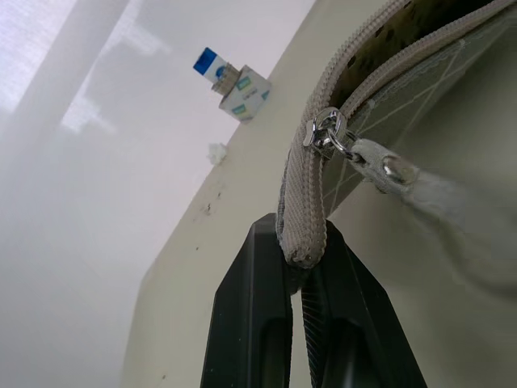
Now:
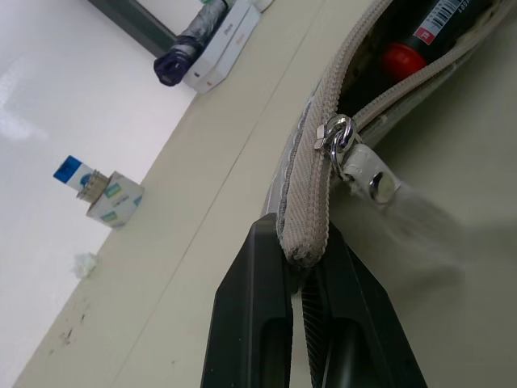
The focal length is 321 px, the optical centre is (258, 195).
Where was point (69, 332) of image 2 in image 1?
[208, 206]
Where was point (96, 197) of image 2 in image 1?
[228, 90]
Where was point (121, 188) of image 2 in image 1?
[251, 82]
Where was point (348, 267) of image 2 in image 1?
on the gripper
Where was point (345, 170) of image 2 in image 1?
moved
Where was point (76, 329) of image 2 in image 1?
[213, 204]
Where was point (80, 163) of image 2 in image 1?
[215, 55]
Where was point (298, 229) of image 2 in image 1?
moved
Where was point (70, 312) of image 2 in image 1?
[206, 192]
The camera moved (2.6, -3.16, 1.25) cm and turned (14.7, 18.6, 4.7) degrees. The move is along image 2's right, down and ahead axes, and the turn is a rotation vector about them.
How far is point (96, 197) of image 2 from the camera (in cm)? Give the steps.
Same point in image 1: (228, 90)
Lens distortion: small
With the camera's turn undone = (228, 90) rotated by (-14.7, -18.6, -4.7) degrees = (114, 178)
Shift in y = 178 - 197 = -19 px
Pixels from centre = 178 - 195 = -17 px
Depth = (focal length * move down - pixels from centre * move ahead) / shift = (321 * (-3.16) - (-17) * 1.25) / (-19) = (-1014.36 - (-21.25)) / (-19) = -993.11 / (-19) = 52.3 cm
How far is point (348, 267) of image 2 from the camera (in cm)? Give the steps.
Same point in image 1: it moves with the camera, so can't triangulate
Depth ~ 6.6 cm
